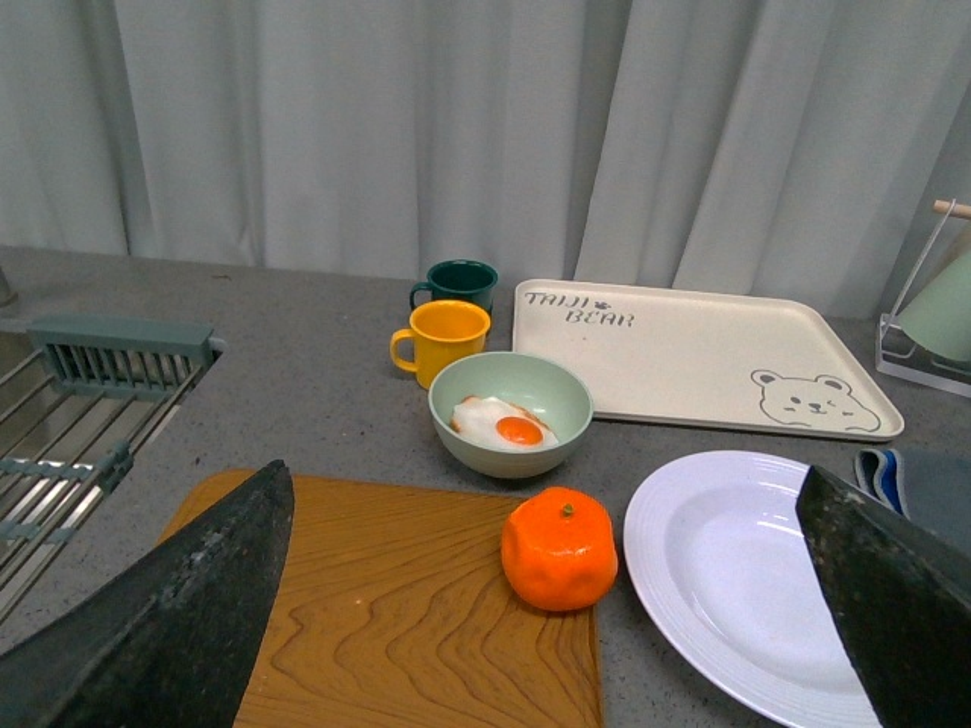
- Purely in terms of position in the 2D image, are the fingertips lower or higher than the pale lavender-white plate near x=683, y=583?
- In the 2D image, the fingertips appear higher than the pale lavender-white plate near x=683, y=583.
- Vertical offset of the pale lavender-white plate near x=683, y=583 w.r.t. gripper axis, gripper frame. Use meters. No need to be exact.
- For the arm to point straight at the pale lavender-white plate near x=683, y=583, its up/down shift in the gripper's own frame is 0.26 m down.
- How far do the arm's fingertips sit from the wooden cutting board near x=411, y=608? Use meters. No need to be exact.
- Straight-line range from the fingertips to the wooden cutting board near x=411, y=608: 0.31 m.
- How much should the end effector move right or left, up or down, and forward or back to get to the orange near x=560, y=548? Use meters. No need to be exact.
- The hand-frame displacement from the fingertips to the orange near x=560, y=548 is 0.03 m to the right, 0.20 m down and 0.18 m forward.
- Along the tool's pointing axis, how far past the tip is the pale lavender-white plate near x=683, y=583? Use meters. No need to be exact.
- The approach-axis offset between the TCP and the pale lavender-white plate near x=683, y=583 is 0.20 m.
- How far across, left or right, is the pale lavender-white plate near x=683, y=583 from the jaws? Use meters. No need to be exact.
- I need to move sideways to line up with the pale lavender-white plate near x=683, y=583, and the move is 0.12 m to the right.
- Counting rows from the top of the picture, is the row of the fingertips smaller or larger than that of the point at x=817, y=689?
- The row number is smaller for the fingertips.
